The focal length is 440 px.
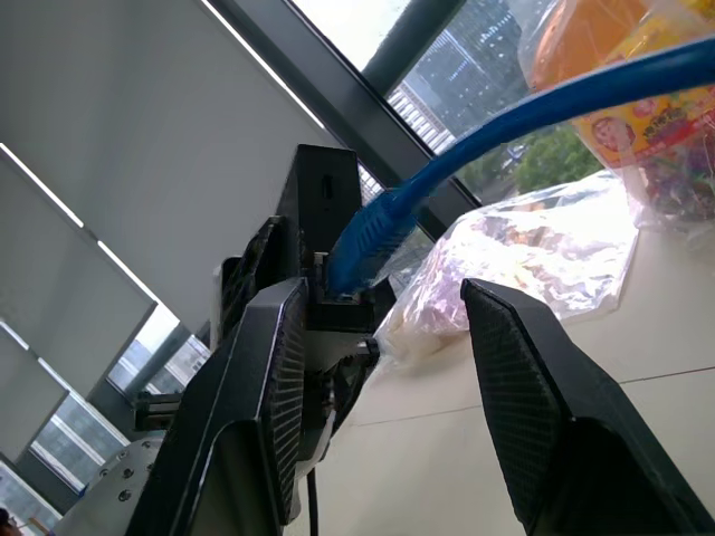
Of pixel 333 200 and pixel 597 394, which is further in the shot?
pixel 333 200

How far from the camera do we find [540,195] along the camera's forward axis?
1.798ft

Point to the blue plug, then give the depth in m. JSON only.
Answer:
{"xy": [369, 239], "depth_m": 0.087}

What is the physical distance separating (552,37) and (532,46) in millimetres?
42

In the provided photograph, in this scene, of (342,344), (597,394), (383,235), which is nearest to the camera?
(597,394)

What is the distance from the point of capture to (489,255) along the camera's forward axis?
52.3cm

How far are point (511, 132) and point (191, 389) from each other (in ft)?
0.20

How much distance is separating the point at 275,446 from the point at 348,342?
0.05 metres

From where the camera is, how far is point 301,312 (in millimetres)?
104

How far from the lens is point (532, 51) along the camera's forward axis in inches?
14.94

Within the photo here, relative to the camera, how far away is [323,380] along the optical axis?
6.03 inches

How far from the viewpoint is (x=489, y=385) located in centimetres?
8.7

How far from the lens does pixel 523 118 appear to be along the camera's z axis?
6.4 centimetres

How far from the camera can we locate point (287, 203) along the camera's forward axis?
0.14 m

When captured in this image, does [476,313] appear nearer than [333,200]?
Yes

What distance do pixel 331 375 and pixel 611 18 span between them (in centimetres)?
30.9

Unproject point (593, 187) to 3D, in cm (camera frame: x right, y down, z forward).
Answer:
(26.7, -8.9, 48.4)

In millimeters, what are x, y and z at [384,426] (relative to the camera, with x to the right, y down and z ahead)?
(38, 187, 518)
